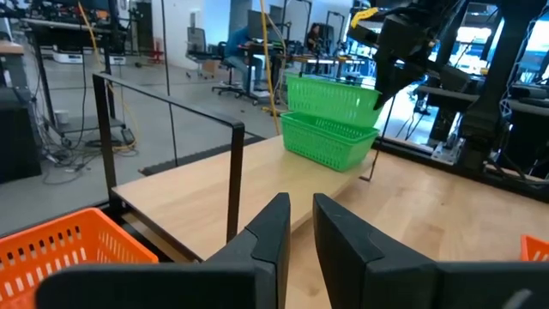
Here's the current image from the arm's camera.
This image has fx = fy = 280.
**Tell which is farther away: the orange basket near (x=81, y=239) or the green basket near (x=330, y=142).
A. the green basket
B. the orange basket**
A.

